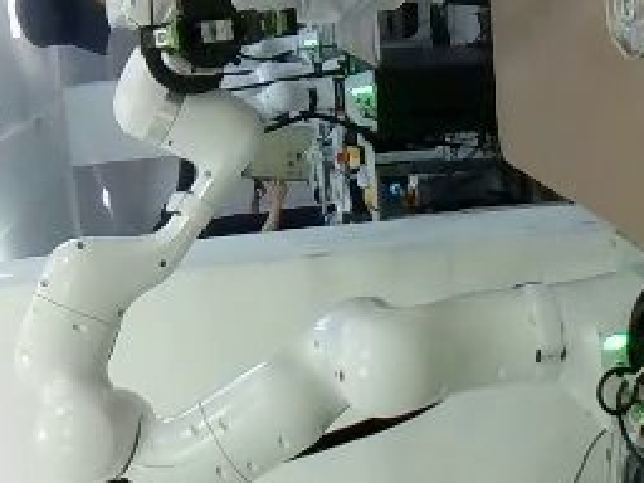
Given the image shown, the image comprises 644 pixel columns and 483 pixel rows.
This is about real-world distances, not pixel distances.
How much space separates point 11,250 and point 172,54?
399.3 cm

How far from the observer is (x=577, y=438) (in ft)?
6.865

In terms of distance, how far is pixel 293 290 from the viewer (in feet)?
6.514

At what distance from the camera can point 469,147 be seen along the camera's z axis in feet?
12.455

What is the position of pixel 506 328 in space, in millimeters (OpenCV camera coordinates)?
(203, 94, 974)

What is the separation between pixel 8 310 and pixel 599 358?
138.5 centimetres

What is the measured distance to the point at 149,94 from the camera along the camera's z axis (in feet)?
3.279

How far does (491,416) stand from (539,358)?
112.8 centimetres

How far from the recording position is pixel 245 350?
78.89 inches

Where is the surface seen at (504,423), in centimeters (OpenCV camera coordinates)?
(43.2, 42.6, 206.9)

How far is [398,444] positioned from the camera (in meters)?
2.060

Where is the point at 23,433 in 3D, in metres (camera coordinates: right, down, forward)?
(-0.691, 0.441, 1.982)

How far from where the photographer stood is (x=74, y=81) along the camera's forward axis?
20.121 ft

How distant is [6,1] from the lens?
4789mm

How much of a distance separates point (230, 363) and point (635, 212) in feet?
4.508

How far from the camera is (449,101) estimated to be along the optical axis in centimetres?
323.0

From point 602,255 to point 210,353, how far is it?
92.9 centimetres
